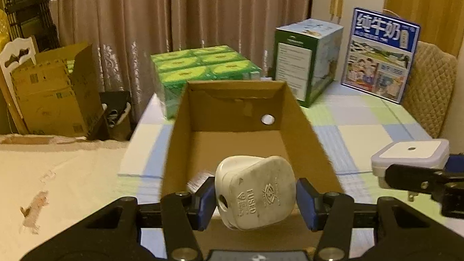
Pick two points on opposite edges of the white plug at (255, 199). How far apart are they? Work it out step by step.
Physical size ≈ 4.2 cm
Endpoints: (255, 156), (255, 229)
Size in the image = 229 - 156 = 73 px
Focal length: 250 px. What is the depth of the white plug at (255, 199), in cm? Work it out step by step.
Depth = focal length * physical size / size in the image = 250 * 4.2 / 73 = 14.4 cm
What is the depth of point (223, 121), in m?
0.56
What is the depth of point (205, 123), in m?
0.56
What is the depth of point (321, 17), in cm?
132.5
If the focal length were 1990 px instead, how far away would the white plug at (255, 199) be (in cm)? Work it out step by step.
Depth = focal length * physical size / size in the image = 1990 * 4.2 / 73 = 114.5 cm
